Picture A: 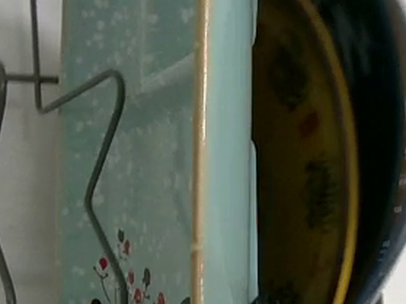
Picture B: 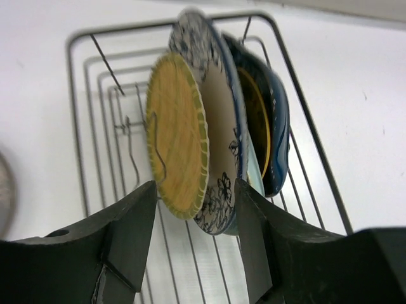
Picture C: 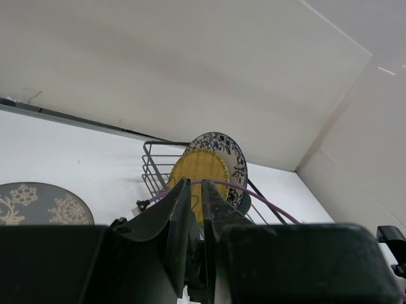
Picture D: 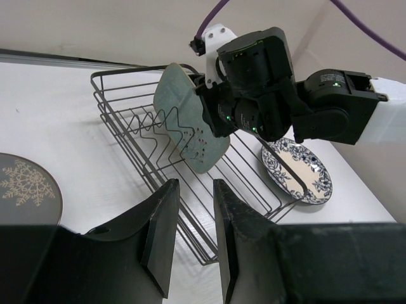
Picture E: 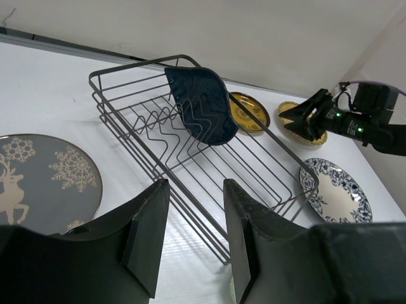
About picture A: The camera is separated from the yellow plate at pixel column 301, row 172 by 157 mm.
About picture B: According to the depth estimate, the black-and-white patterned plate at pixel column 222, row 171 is 217 mm from the camera.
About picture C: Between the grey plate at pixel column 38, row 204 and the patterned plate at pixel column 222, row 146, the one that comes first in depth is the grey plate.
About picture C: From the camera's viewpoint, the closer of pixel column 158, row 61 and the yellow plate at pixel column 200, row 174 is the yellow plate at pixel column 200, row 174.
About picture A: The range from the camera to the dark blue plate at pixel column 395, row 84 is 135 mm.
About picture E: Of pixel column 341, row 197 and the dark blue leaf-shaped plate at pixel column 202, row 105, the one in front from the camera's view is the dark blue leaf-shaped plate at pixel column 202, row 105.
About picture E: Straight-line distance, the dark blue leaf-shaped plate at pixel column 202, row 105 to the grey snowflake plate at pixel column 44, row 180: 315 mm.
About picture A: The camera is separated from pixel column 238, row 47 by 114 mm.
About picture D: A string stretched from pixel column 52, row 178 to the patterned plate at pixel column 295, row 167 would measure 567 mm.
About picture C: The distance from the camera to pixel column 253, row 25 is 717 mm.
